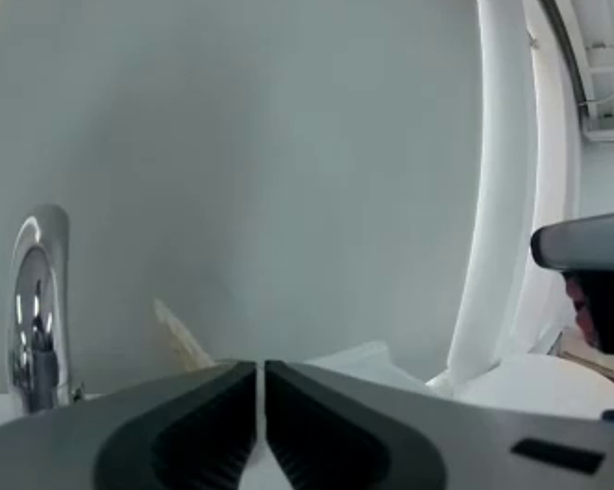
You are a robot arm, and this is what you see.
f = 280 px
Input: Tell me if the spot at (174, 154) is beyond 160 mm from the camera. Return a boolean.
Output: true
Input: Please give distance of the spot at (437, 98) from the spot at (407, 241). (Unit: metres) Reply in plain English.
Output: The estimated distance from the spot at (407, 241) to the spot at (437, 98) is 0.458 m.
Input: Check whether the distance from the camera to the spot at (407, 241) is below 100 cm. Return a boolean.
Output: true
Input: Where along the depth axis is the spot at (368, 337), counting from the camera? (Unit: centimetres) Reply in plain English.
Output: Relative to the camera, the spot at (368, 337) sits at a depth of 73.2 cm.
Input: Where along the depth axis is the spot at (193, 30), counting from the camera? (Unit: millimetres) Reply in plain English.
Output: The distance between the lens and the spot at (193, 30) is 342 mm.
